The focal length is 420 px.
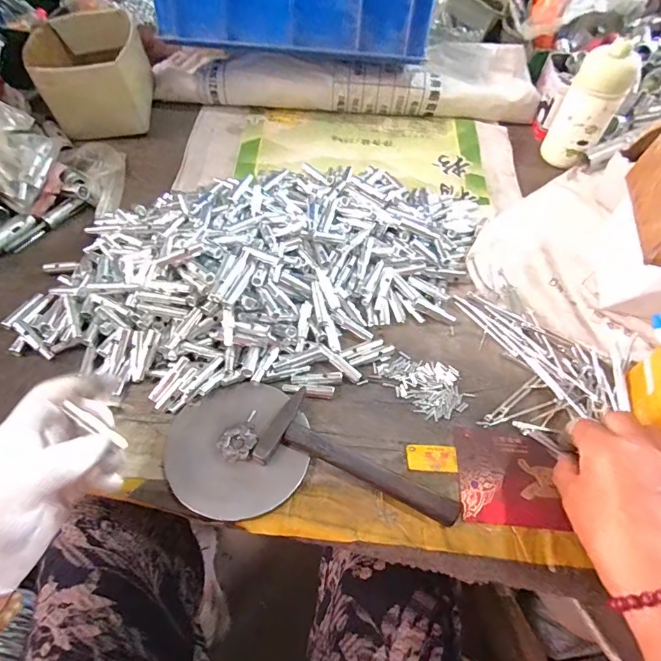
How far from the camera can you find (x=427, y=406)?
0.406 m

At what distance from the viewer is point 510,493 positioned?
357 mm

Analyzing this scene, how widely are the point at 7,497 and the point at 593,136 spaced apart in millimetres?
764

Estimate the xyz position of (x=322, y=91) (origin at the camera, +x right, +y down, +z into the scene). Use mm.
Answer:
(-14, -373, 680)

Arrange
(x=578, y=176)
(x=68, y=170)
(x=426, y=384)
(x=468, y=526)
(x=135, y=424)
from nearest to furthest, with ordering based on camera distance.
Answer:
(x=468, y=526)
(x=135, y=424)
(x=426, y=384)
(x=68, y=170)
(x=578, y=176)

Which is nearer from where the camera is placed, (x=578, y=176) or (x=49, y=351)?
(x=49, y=351)

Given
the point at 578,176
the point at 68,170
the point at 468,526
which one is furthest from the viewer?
the point at 578,176

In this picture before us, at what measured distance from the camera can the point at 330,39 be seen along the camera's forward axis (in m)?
0.613

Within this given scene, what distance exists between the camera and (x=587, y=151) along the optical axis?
0.617 metres

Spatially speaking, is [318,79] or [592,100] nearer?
[592,100]

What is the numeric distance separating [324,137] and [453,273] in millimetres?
329

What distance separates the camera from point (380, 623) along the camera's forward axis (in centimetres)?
39.3

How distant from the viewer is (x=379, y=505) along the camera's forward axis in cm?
34.6

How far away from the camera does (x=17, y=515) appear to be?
0.805 ft

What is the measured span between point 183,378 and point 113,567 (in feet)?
0.663

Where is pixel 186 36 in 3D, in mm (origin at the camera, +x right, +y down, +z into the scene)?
(-202, -408, 607)

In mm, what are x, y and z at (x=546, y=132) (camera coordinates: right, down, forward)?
(329, -300, 667)

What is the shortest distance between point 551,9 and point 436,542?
791mm

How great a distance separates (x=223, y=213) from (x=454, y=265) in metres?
0.278

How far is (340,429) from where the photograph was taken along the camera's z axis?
0.389 meters

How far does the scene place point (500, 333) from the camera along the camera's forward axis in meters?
0.464

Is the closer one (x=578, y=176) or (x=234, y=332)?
(x=234, y=332)

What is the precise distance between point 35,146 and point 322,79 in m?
0.411
